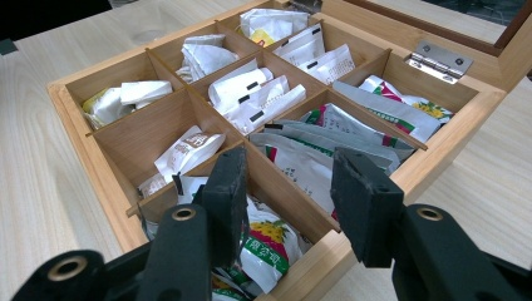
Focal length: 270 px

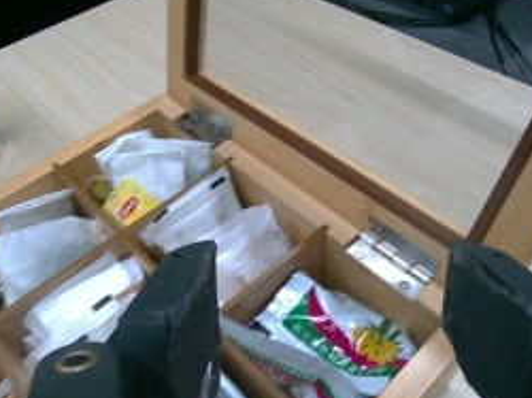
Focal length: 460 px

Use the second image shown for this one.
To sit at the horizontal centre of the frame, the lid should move left.
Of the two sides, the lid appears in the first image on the right.
